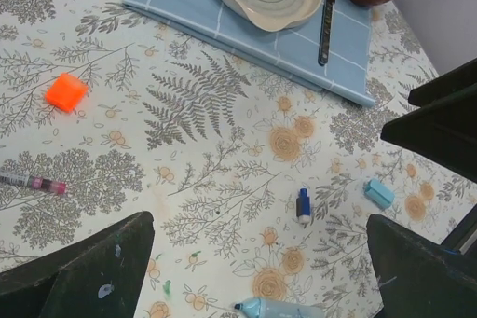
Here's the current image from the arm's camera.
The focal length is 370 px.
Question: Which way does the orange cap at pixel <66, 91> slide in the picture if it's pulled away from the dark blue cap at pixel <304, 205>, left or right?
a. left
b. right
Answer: a

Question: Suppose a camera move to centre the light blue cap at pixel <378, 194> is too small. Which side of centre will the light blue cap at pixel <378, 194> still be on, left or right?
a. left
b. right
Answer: b

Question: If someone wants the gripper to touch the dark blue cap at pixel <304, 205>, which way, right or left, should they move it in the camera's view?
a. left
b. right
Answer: b

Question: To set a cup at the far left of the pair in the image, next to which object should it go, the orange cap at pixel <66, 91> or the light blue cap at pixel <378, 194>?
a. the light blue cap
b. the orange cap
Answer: b

